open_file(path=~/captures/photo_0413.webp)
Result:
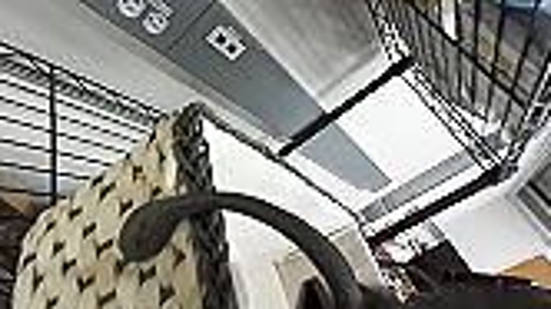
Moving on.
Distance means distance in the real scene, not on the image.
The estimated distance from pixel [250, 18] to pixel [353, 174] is 32.3 inches.
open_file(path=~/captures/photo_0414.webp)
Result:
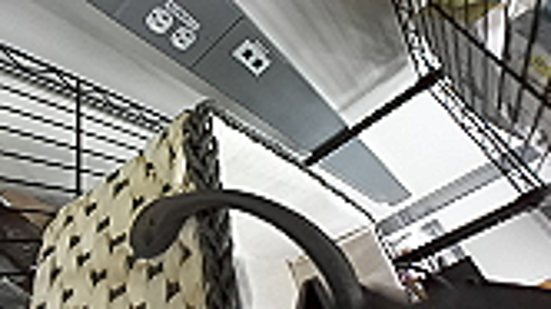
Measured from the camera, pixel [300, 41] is 22.3 inches away.
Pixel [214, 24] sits 17.1 inches from the camera.
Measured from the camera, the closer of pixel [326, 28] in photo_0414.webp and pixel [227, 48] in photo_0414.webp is pixel [227, 48] in photo_0414.webp.
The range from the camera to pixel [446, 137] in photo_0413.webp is 54.4 inches.
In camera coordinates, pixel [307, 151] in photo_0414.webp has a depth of 31.6 inches.
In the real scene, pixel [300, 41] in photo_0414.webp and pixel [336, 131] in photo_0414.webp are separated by 10.8 inches, point to point.
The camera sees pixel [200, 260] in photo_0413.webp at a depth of 5.2 inches.
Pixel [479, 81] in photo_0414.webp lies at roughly 18.3 inches from the camera.
